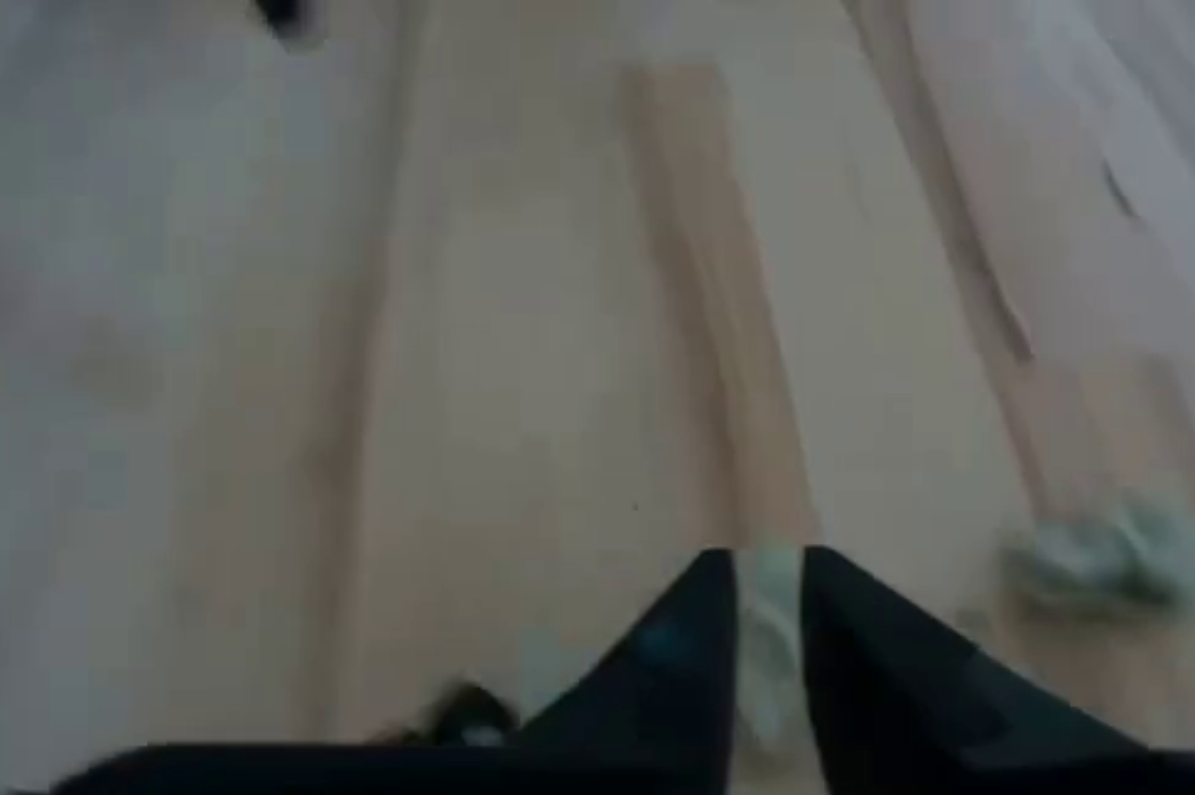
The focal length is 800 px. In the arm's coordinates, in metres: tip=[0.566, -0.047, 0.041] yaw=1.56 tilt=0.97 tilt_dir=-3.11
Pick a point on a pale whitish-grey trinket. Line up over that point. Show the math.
Pale whitish-grey trinket: at (766, 658)
Going straight down, the gripper lands at: (753, 679)
Error right in the image ~ 0.002 m
Error up in the image ~ 0.004 m
Image right, in the arm's axes = (cos(yaw), sin(yaw)) = (cos(1.56), sin(1.56)) = (0.011, 1.000)
Image up, in the arm's axes = (-sin(yaw), cos(yaw)) = (-1.000, 0.011)
Move = error right * image right + error up * image up = 0.002 * (0.011, 1.000) + 0.004 * (-1.000, 0.011) = (-0.004, 0.002) m
New position = tip + move = (0.566, -0.047) + (-0.004, 0.002) = (0.562, -0.045) m
Distance to move = sqrt((-0.004)**2 + 0.002**2) = 0.004 m
Lined up before the move (within 0.02 m)? 0.004 < 0.02, so yes
